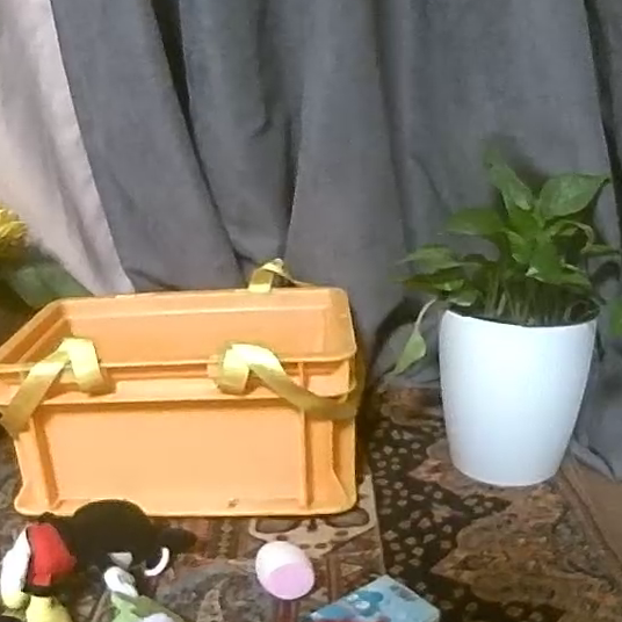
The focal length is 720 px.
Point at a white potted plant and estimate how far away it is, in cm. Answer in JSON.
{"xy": [519, 299], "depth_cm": 59.3}
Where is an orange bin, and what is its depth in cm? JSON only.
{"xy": [190, 404], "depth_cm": 53.6}
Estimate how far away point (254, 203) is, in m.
0.688
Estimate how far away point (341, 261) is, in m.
0.680
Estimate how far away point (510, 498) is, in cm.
60.5
